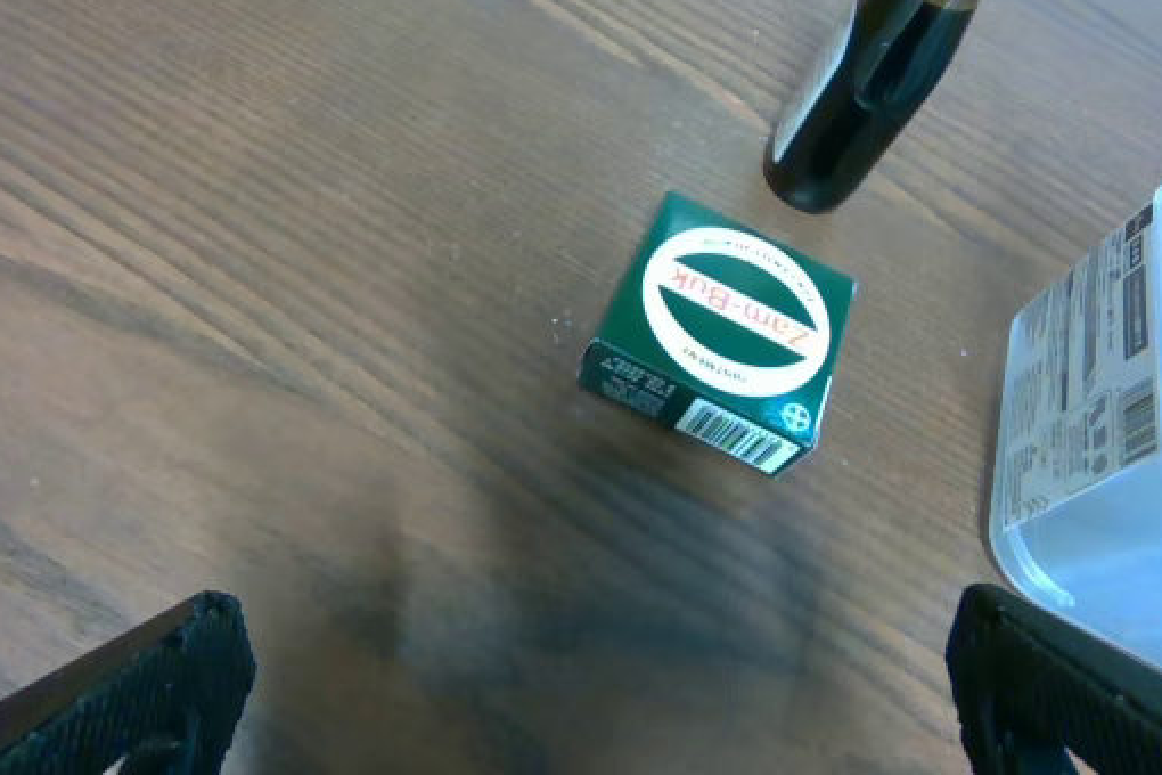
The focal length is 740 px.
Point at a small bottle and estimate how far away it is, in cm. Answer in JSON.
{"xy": [866, 87], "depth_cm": 22.3}
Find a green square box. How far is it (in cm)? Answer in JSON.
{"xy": [709, 354], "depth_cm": 19.8}
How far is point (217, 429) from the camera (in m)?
0.185
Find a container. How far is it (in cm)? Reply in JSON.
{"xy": [1147, 527], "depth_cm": 16.3}
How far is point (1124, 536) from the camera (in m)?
0.170
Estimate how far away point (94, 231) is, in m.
0.202
